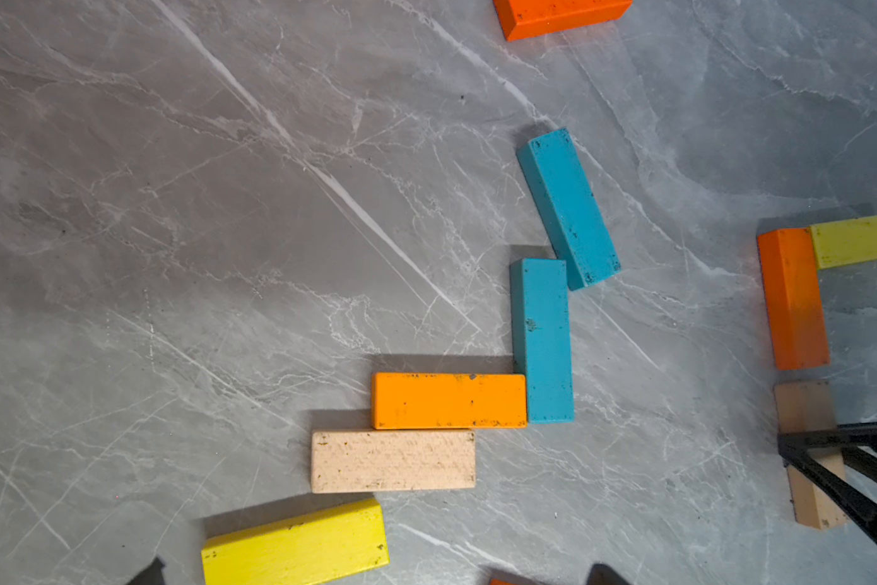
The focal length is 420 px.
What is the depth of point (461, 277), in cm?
25.2
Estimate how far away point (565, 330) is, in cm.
24.7
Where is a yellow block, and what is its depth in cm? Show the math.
Location: (264, 562)
Edge pixels: (205, 578), (384, 531)
Size in pixels = √((384 − 205)² + (578 − 531)²) = 185 px
Physical size ≈ 8.7 cm
Depth = focal length × physical size / size in pixels = 420 × 8.7 / 185 = 19.8 cm
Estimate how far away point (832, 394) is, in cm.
30.0
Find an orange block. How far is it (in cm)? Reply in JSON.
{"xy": [785, 247], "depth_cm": 28.5}
